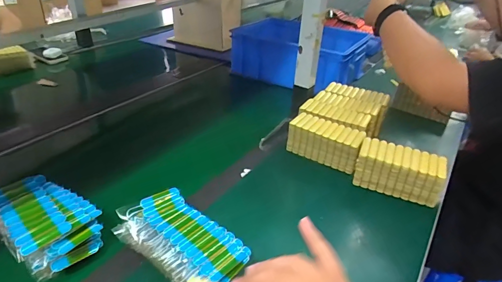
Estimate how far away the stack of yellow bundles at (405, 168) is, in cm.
68.2
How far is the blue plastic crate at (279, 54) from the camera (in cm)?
117.2
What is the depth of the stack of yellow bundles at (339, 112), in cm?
82.4
